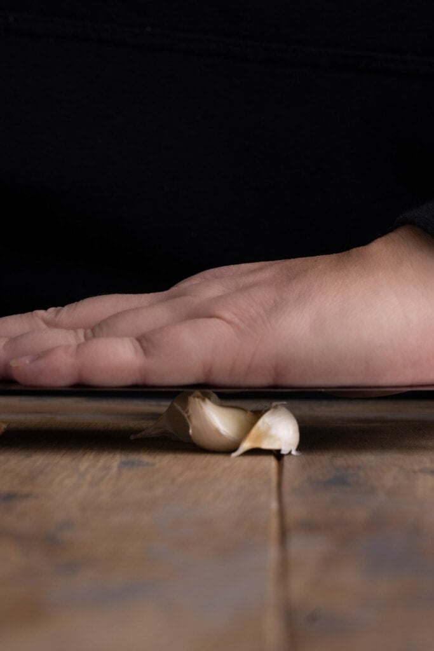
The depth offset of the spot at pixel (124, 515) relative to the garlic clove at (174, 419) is -7.7 cm.
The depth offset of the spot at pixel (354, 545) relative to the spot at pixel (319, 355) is -10.3 cm.
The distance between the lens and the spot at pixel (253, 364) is 33.8 cm.
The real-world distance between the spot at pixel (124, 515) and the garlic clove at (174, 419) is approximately 7.9 cm.
